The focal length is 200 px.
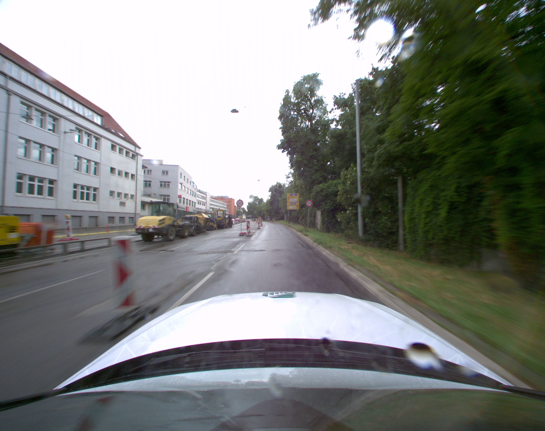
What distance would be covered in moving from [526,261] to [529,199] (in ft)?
5.70

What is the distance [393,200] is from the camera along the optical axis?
13.2 meters

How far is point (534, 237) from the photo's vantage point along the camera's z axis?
5221 mm

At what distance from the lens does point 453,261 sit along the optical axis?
8263mm

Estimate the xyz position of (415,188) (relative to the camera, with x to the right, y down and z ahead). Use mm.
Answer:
(7020, -1292, 10269)

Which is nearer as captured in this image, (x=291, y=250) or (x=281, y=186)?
(x=291, y=250)

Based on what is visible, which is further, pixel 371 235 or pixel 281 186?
pixel 281 186

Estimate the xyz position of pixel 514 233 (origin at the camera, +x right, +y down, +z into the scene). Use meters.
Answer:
(6.36, 0.51, 5.45)

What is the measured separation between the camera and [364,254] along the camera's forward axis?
25.5 feet

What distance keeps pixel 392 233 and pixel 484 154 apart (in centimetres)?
748

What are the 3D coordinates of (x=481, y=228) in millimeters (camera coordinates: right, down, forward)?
(7547, 497, 7512)

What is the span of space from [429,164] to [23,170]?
35729mm

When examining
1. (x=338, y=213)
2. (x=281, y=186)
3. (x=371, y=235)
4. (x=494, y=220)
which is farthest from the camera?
(x=281, y=186)

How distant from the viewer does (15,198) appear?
20601 mm

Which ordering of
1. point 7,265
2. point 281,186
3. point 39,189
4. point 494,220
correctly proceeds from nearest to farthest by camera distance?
point 494,220, point 7,265, point 39,189, point 281,186

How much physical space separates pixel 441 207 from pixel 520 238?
316cm

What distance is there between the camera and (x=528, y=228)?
16.3 feet

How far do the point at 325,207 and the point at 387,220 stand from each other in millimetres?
5050

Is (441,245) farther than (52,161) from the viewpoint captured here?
No

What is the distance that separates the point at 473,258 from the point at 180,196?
210ft

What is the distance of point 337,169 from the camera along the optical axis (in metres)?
22.5

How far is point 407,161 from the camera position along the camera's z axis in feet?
36.7

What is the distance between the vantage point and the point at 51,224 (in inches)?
359
